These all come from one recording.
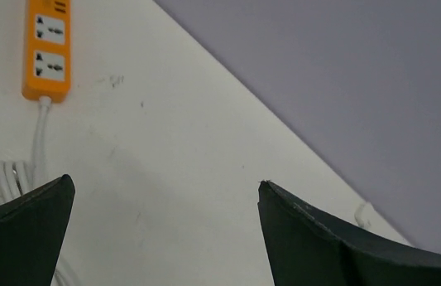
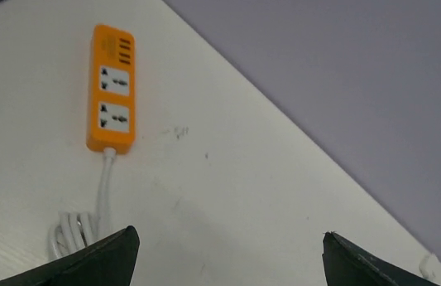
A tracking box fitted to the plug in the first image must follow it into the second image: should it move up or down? down
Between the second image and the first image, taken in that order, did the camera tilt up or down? down
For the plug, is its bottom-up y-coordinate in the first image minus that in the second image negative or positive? positive
